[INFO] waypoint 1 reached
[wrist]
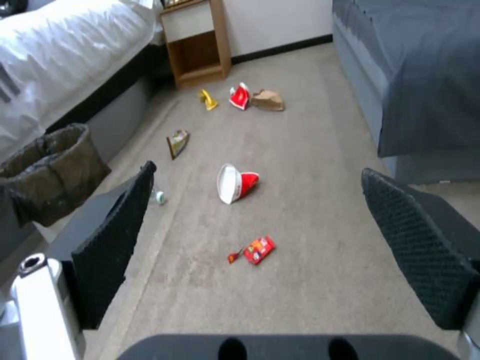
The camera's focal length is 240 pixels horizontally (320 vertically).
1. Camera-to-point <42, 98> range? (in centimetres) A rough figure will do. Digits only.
89
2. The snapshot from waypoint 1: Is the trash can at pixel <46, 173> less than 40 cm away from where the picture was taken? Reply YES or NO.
NO
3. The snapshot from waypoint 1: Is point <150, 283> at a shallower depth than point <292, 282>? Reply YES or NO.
NO
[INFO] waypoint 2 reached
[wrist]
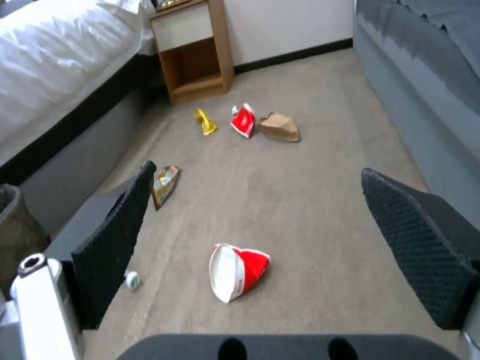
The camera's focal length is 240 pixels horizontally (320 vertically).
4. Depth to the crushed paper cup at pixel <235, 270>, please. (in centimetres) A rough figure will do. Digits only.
53
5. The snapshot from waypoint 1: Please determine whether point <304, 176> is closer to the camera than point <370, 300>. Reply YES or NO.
NO
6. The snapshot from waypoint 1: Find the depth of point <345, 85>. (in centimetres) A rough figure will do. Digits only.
126
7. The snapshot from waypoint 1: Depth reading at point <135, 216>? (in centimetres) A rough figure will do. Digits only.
10
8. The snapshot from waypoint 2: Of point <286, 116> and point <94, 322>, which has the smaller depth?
point <94, 322>
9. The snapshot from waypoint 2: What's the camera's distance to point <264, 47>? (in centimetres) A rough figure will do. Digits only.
167
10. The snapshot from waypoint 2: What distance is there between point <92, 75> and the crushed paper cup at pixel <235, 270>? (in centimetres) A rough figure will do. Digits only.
94
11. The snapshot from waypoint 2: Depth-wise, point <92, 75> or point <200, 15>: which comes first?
point <92, 75>
